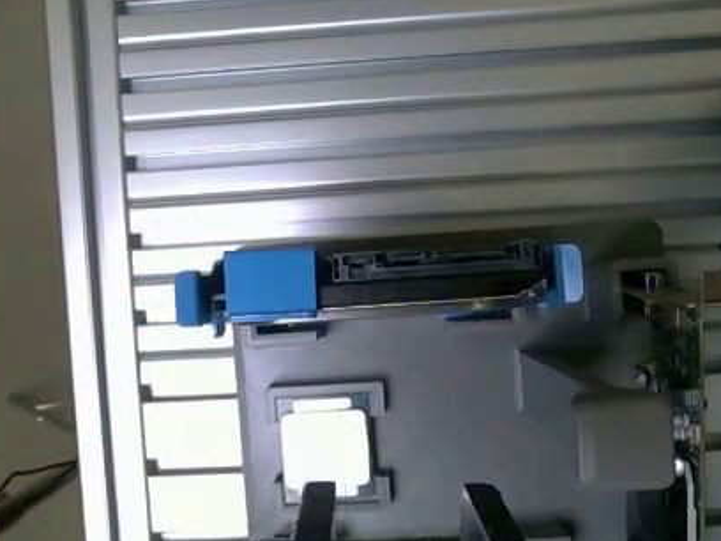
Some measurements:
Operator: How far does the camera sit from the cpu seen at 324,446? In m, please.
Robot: Seen from the camera, the cpu seen at 324,446 lies at a depth of 0.334 meters.
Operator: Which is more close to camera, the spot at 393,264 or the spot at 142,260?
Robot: Comparing the spot at 393,264 with the spot at 142,260, the nearer to the camera is the spot at 393,264.
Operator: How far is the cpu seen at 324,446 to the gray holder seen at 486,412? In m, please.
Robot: Going straight from the cpu seen at 324,446 to the gray holder seen at 486,412 covers 0.083 meters.
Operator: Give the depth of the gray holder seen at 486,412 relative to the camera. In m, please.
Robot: The distance from the camera to the gray holder seen at 486,412 is 0.345 meters.
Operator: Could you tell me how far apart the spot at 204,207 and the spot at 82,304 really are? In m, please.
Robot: Measured point to point, the spot at 204,207 and the spot at 82,304 are 0.081 meters apart.
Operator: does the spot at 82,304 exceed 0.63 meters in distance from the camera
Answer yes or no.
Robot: No
